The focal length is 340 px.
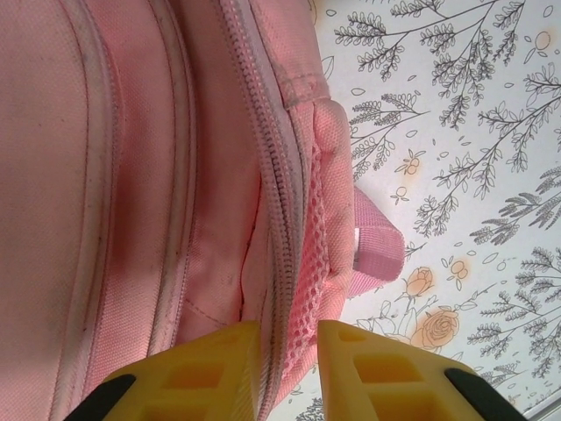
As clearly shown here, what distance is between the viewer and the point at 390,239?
0.18 metres

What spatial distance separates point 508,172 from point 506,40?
2.77 inches

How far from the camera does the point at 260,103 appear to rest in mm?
85

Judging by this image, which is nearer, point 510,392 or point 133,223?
point 133,223

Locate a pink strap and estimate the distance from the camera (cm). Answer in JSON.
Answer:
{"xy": [377, 254], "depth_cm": 17.7}

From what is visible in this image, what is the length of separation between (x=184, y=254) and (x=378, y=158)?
10.8 cm

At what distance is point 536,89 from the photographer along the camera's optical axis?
7.31 inches

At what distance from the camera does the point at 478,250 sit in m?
0.20

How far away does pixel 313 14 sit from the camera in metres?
0.15

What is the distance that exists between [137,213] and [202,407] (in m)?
0.08

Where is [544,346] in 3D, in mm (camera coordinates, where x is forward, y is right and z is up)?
(239, 185, -96)

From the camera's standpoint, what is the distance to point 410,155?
18.0cm

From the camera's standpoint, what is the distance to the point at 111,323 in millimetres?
112

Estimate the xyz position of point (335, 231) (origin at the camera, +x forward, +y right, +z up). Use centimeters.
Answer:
(10.6, 1.6, -0.6)

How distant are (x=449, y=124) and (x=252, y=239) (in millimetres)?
131

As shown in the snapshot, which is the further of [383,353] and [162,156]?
[162,156]

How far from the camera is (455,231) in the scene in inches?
7.79

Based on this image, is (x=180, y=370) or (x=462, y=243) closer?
(x=180, y=370)
